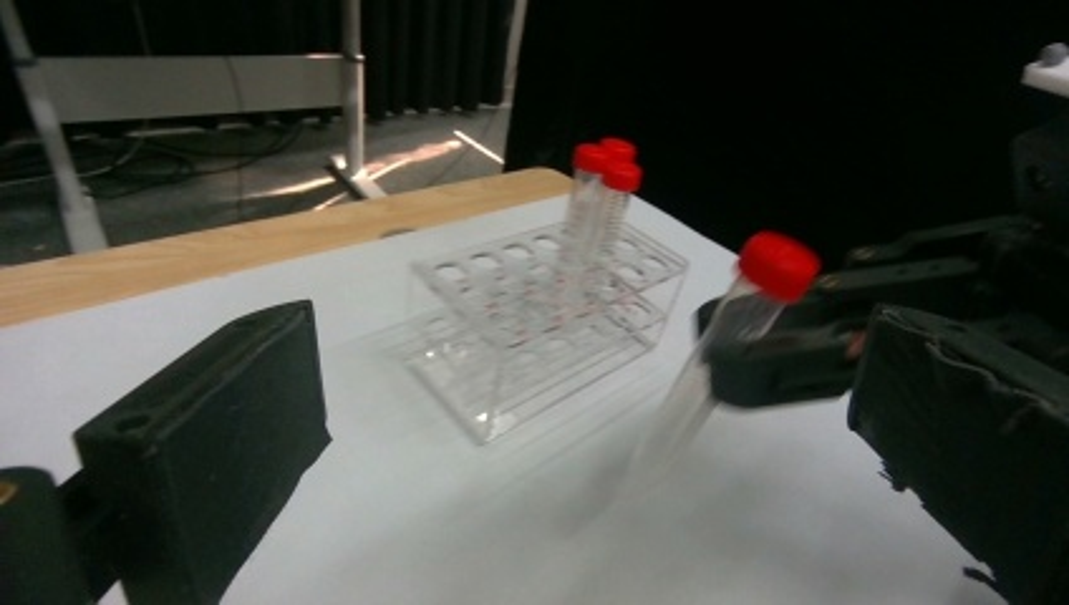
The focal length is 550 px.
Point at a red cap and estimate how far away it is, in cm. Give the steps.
Position in the image: (777, 258)
Edges: (748, 244), (808, 285)
Size in pixels = sqrt((808 - 748)^2 + (285 - 244)^2) = 73 px
True size ≈ 2.0 cm
Distance = focal length * true size / size in pixels = 550 * 2.0 / 73 = 15.1 cm
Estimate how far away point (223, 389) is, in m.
0.066
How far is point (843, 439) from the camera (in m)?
0.344
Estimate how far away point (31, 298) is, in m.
0.350
